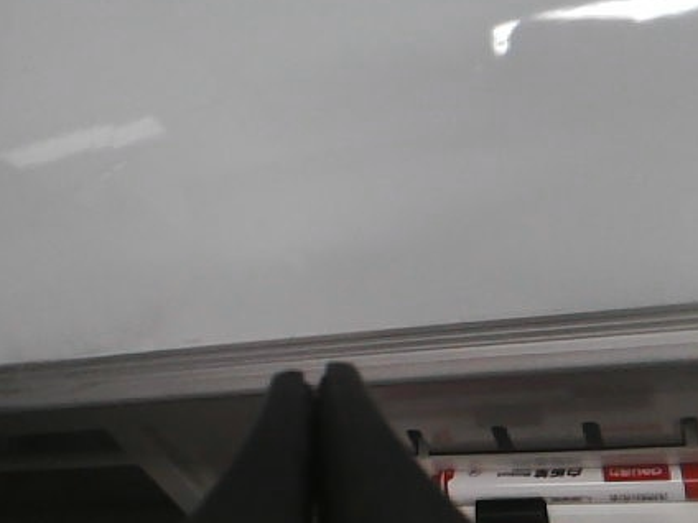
Q: What's the distance from my viewpoint to the point at (514, 158)?
A: 26.3 cm
Q: Is the separation between the point at (386, 439) and the camera under 6.9 cm? Reply YES or NO.
A: NO
Q: How much more distant than the point at (448, 252) is the point at (71, 416)?
A: 5.3 cm
Q: Tell me the distance between the point at (448, 252) and the point at (611, 257).
A: 5.2 cm
